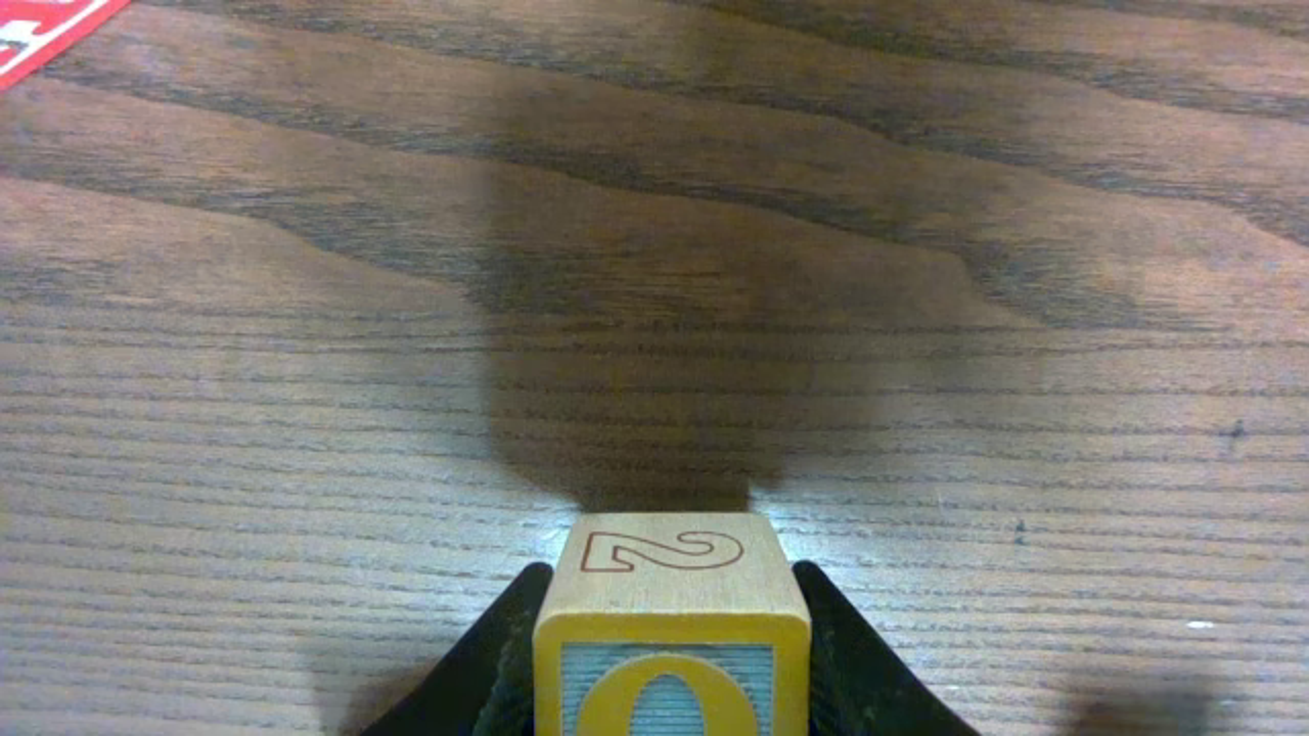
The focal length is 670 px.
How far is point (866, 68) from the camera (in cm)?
9.8
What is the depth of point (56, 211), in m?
0.103
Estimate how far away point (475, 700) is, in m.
0.060
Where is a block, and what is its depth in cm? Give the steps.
Location: (669, 636)
Edges: (536, 624), (808, 624)
Apparent size = 808 - 536 = 272 px
Real size ≈ 3.0 cm
Depth = focal length * real size / apparent size = 670 * 3.0 / 272 = 7.4 cm
